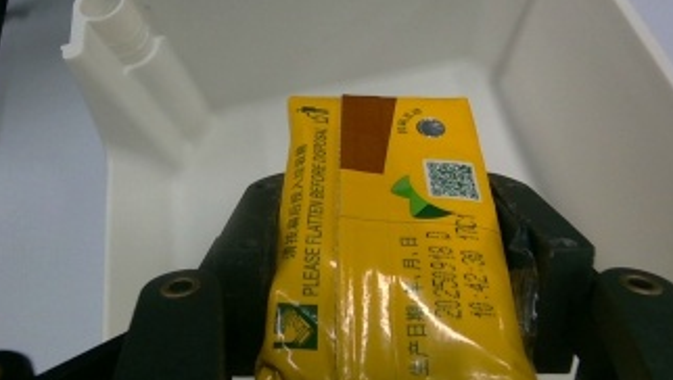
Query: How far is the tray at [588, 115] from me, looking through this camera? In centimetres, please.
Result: 17.1 centimetres
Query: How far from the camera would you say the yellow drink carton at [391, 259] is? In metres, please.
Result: 0.078 metres
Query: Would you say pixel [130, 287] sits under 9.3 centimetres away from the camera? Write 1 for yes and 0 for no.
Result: 0
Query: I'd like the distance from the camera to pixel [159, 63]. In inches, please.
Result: 7.8 inches
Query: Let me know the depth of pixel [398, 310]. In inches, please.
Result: 2.9 inches
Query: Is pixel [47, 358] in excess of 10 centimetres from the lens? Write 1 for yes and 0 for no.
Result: 1
